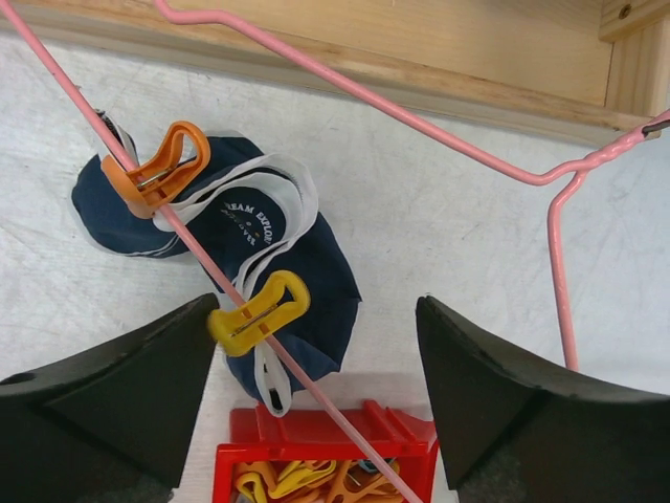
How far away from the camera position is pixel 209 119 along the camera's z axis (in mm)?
303

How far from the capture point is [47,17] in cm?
24.1

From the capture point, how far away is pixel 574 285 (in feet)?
1.31

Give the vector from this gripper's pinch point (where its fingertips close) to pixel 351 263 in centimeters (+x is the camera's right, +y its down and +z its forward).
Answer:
(2.0, -1.1, 19.0)

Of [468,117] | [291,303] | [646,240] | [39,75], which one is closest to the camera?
[291,303]

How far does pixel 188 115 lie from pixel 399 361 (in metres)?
0.26

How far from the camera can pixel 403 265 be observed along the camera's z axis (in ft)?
1.15

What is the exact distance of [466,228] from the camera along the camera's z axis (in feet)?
1.19

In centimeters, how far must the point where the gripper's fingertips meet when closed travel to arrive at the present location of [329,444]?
15.6

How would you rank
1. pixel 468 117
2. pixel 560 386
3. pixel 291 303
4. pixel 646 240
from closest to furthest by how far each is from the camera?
1. pixel 560 386
2. pixel 291 303
3. pixel 468 117
4. pixel 646 240

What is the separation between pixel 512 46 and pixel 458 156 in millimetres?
109

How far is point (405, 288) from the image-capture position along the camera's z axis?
0.35 metres

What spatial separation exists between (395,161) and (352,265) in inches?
3.67

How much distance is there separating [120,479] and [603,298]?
0.45 meters

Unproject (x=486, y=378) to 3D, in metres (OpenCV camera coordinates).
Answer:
(0.031, 0.025, 0.083)

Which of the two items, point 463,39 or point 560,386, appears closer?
point 560,386

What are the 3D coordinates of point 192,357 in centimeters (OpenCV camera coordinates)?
(-4.2, 3.0, 12.1)

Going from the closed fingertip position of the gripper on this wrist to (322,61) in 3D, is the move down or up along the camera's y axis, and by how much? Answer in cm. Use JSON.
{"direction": "up", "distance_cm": 14.5}

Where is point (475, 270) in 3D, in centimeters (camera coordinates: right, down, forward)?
(12.8, 1.3, 36.9)

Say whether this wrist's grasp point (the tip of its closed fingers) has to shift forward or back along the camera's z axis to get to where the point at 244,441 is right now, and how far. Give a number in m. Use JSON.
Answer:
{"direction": "forward", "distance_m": 0.121}

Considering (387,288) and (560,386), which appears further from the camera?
(387,288)

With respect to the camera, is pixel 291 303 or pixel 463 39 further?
pixel 463 39

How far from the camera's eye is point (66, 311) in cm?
28.8

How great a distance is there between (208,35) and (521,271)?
0.32 m

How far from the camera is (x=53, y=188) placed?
0.28 metres

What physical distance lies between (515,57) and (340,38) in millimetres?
159

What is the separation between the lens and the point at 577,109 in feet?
1.06
